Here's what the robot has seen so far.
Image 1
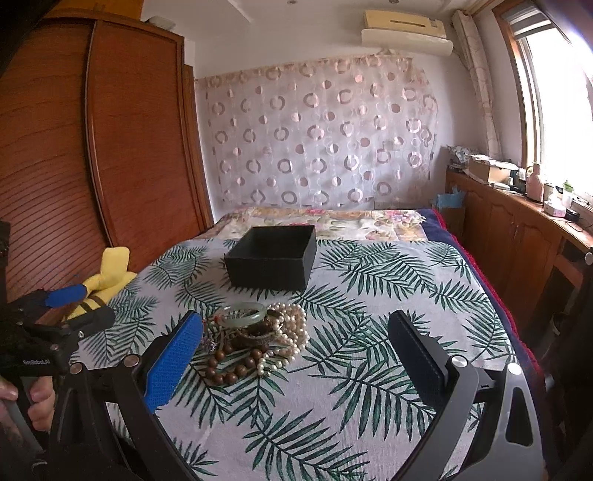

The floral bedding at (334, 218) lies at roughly one hundred forty-one centimetres from the camera.
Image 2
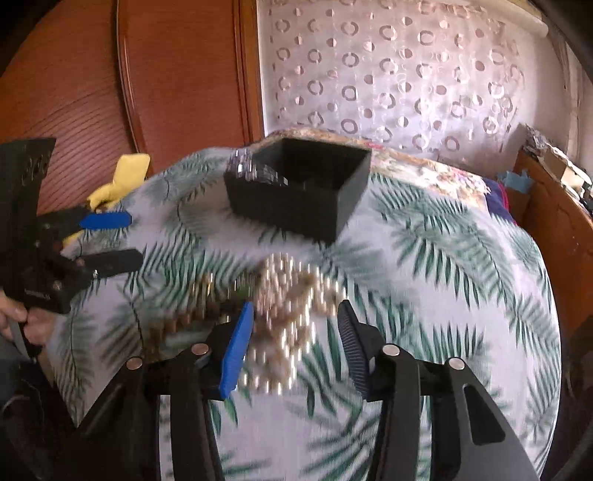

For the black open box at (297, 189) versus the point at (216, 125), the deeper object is the point at (216, 125).
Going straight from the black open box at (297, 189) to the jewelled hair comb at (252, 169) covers six centimetres.
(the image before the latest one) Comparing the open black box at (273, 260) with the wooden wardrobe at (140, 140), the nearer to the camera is the open black box.
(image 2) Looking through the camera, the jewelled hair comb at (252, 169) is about twenty-one centimetres away.
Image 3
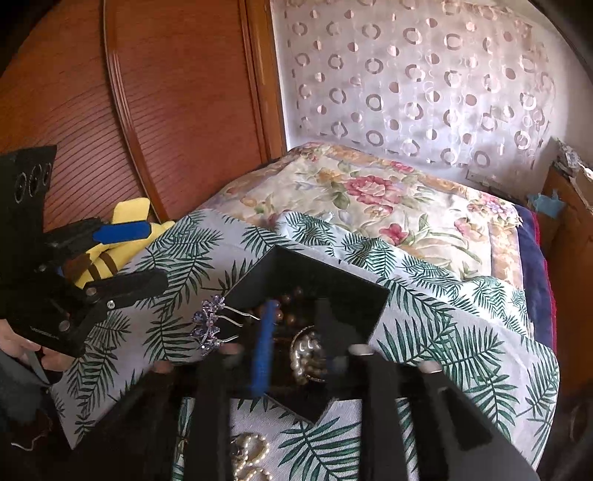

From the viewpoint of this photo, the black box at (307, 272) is twenty-three centimetres away.
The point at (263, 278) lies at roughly twenty-three centimetres from the camera.
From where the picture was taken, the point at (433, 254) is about sixty-three centimetres away.
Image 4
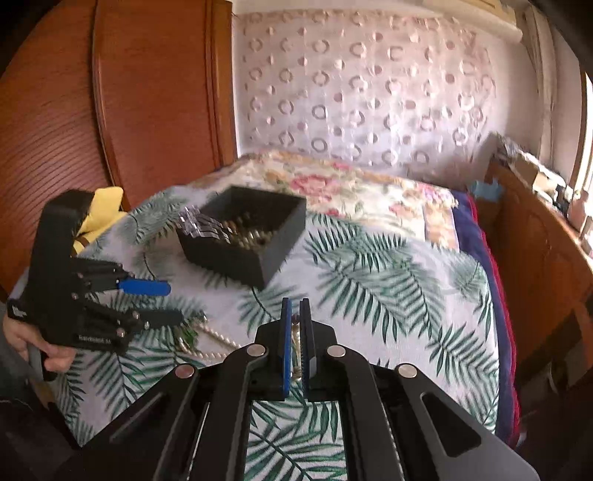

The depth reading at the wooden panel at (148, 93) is sixty-nine centimetres.
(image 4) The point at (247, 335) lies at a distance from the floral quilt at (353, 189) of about one hundred two centimetres.
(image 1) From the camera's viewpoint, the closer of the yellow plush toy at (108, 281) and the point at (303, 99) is the yellow plush toy at (108, 281).
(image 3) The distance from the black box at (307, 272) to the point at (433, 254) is fifty-nine centimetres.
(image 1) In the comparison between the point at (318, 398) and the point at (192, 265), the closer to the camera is the point at (318, 398).
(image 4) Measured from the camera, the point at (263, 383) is seven centimetres away.
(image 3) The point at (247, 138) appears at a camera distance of one hundred ten centimetres.
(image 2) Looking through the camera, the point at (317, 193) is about eighteen centimetres away.
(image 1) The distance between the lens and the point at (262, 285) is thirty-five centimetres.
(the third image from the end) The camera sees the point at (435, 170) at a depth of one hundred centimetres.
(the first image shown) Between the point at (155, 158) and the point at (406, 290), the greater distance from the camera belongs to the point at (155, 158).
